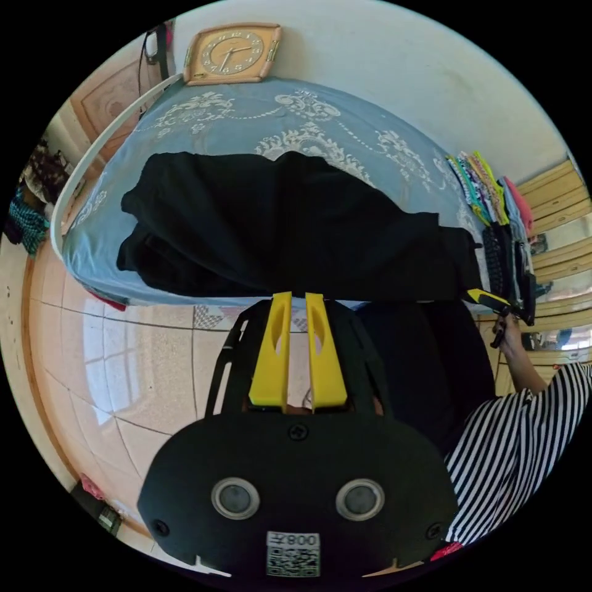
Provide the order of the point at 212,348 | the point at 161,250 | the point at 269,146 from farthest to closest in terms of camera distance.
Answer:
the point at 212,348 > the point at 269,146 > the point at 161,250

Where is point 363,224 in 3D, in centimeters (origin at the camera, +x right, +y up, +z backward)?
(15.5, 18.2, -37.9)

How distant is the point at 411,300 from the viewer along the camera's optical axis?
0.425 m

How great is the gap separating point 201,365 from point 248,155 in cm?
100.3

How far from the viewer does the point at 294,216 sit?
1.136 ft

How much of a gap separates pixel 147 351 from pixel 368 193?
1336 mm

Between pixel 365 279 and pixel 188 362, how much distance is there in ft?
3.304

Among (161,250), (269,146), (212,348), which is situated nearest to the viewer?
(161,250)

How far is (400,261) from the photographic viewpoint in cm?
40.1

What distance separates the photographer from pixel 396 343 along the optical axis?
379mm

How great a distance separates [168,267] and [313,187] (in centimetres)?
35.7

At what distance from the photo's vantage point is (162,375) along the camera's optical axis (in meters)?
0.805

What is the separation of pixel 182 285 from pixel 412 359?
1.657 ft

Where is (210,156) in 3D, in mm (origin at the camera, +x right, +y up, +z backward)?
(-211, 343, -296)

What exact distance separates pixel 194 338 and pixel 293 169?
0.947 m

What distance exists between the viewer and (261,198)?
321 mm

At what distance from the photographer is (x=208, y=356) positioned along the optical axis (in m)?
0.875

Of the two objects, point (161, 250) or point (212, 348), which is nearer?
point (161, 250)

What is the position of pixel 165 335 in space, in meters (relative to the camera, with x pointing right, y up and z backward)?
(-0.790, -0.209, -0.835)

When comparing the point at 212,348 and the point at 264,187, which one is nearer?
the point at 264,187

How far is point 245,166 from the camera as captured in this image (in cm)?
31.2

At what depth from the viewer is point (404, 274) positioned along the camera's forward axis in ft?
1.337
